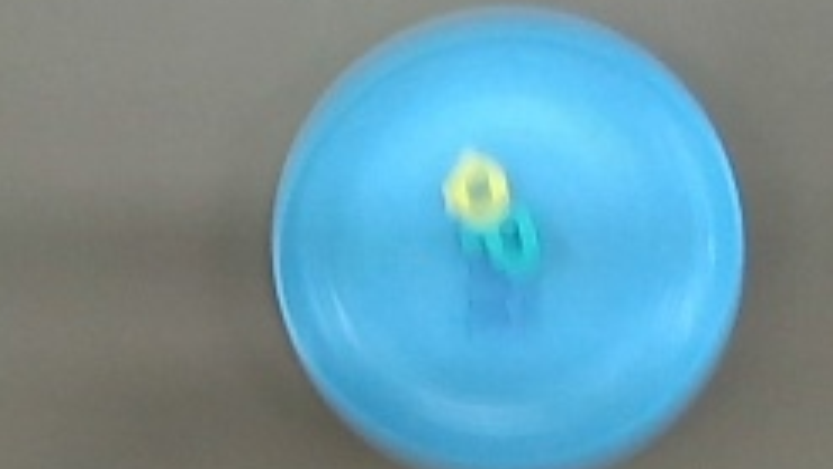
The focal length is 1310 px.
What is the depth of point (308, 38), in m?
0.558
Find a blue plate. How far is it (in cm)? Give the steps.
Pixel: (510, 237)
Edge pixels: (274, 247), (743, 247)
Apparent size = 743 - 274 = 469 px
Physical size ≈ 19.6 cm
Depth = focal length · physical size / apparent size = 1310 · 19.6 / 469 = 54.7 cm
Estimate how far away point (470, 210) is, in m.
0.557
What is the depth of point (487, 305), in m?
0.565
